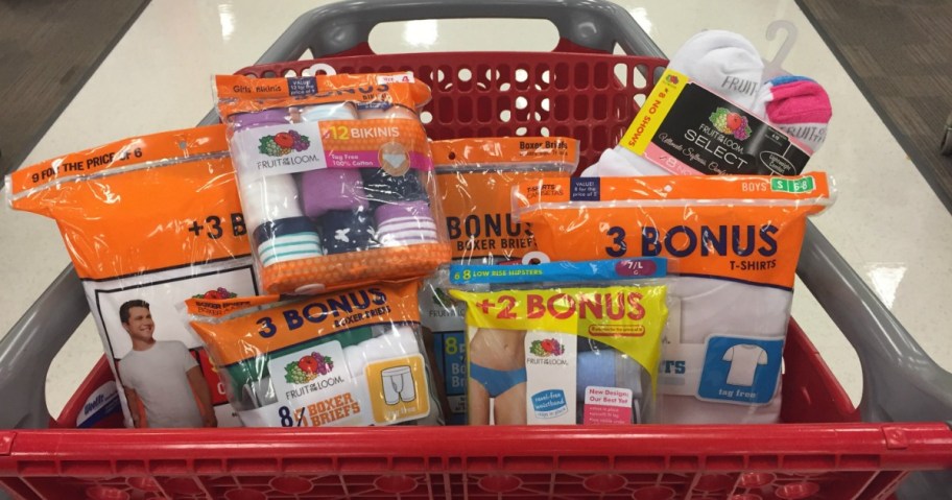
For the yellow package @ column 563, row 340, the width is 15.5 cm.
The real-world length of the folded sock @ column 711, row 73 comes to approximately 19.4 cm.
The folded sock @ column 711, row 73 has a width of 7.7 cm.
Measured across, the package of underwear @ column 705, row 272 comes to 24.0 cm.
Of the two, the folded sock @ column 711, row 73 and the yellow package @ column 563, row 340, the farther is the folded sock.
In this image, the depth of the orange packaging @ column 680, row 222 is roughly 103.6 cm.
